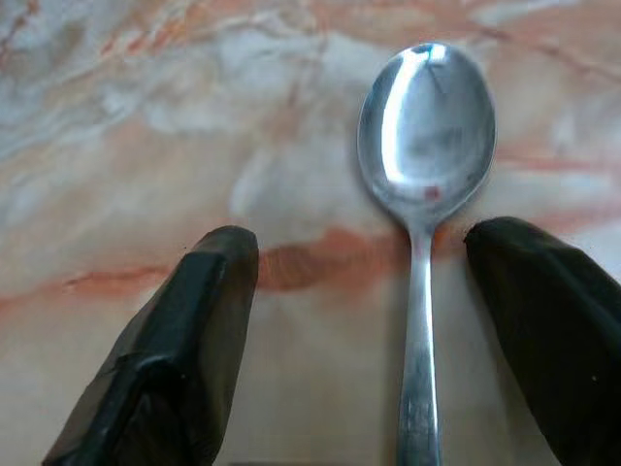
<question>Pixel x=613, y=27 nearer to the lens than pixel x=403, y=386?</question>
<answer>No</answer>
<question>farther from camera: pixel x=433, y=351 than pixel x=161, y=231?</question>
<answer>No</answer>
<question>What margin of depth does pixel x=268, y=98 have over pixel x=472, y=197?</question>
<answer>5.7 cm</answer>
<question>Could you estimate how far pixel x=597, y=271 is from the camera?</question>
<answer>6.6 cm</answer>
